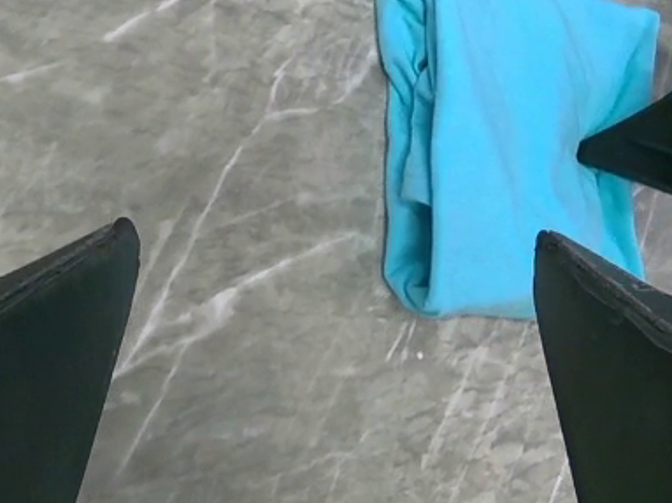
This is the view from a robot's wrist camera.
Question: Say whether the cloth at (509, 65) is left of the gripper.
Answer: no

Question: Quick check: fingertips to the cloth at (509, 65), along the approach axis, how far? Roughly is fine. Tell me briefly.
Answer: The cloth at (509, 65): 218 millimetres.

